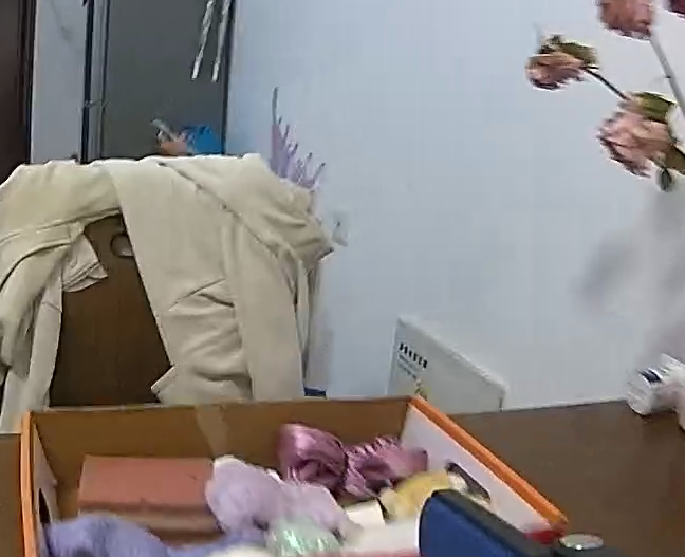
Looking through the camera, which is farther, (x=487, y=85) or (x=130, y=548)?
(x=487, y=85)

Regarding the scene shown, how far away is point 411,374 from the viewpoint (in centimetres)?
167.2

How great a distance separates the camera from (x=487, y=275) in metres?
1.439

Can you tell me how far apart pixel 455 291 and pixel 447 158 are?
0.266m

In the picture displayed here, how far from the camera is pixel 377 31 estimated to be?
1.848 metres

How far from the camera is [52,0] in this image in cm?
424.6

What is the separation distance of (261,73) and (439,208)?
1317mm

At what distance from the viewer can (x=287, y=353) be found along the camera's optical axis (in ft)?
4.015

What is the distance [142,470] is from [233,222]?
0.693 metres

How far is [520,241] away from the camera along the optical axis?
1.341 m

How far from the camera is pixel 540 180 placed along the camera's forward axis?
1.285m

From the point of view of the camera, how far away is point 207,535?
519 millimetres

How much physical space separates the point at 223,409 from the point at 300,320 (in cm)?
64.2

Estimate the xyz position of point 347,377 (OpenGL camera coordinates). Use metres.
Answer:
(0.014, -0.254, -2.028)

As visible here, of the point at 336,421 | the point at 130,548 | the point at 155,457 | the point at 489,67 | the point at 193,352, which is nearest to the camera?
the point at 130,548

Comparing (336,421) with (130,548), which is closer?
(130,548)

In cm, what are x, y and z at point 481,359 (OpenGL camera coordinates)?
(26.1, -14.8, -145.2)

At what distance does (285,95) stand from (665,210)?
65.21 inches

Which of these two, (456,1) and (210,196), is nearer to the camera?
(210,196)

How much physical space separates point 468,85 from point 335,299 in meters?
0.794

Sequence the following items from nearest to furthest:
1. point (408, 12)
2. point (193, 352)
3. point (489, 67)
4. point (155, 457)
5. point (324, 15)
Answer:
point (155, 457)
point (193, 352)
point (489, 67)
point (408, 12)
point (324, 15)

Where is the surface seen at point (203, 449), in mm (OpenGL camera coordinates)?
(-108, -135, -606)

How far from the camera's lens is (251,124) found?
2.833 metres
